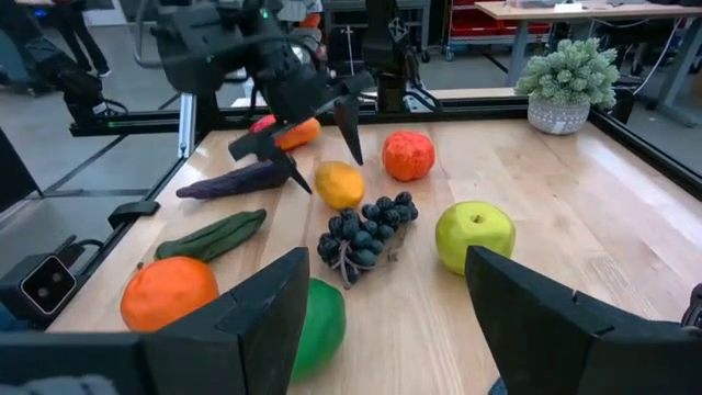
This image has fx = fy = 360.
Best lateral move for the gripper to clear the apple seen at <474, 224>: left.
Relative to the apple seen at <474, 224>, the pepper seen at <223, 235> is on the left in the image.
